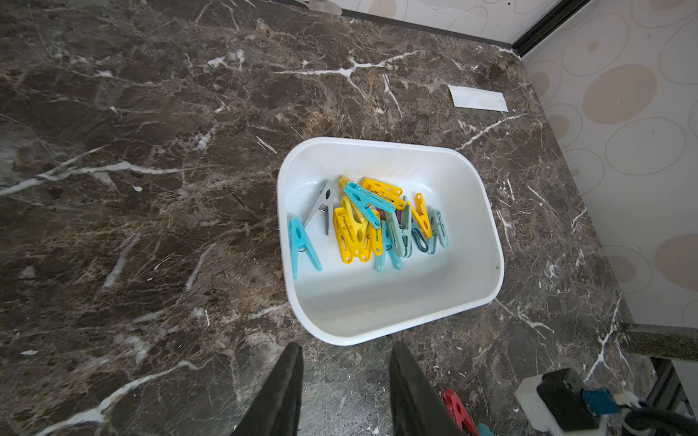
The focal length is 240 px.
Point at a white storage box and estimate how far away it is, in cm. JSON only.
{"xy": [352, 305], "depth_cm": 25.5}
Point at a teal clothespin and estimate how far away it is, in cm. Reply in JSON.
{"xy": [299, 238], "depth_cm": 23.8}
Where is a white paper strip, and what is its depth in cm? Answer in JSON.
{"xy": [469, 97], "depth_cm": 44.0}
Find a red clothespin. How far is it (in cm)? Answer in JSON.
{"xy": [454, 404], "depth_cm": 26.5}
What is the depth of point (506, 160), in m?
0.445
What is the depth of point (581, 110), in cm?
55.5
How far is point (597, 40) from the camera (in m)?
0.517
